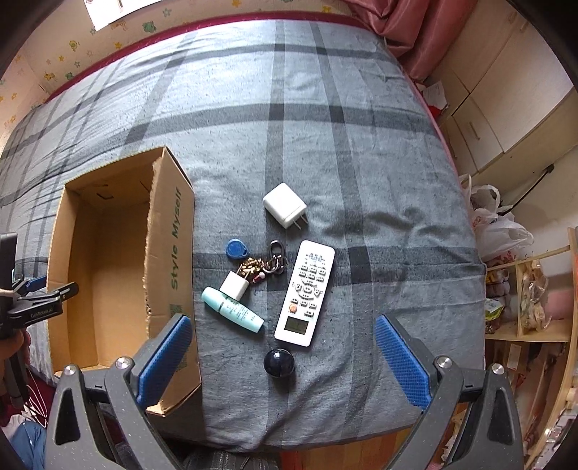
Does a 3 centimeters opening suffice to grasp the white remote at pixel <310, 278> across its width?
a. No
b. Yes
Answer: a
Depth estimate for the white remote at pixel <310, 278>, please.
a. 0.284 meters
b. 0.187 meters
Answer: a
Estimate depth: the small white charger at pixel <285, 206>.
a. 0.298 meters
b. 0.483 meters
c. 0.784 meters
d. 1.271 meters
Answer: a
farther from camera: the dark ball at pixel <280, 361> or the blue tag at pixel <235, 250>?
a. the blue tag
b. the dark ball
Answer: a
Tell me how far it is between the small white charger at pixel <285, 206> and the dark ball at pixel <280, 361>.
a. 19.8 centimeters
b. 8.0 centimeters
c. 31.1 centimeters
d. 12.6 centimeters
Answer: a
